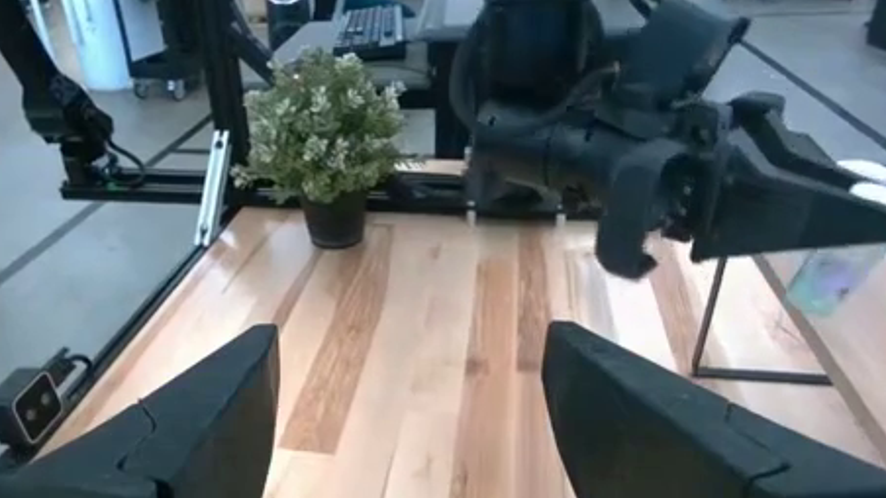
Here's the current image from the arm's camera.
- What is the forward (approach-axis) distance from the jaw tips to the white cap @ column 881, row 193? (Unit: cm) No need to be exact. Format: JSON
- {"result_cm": 17}
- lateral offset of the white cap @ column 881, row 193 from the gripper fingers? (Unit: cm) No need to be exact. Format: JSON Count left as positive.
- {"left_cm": -22}
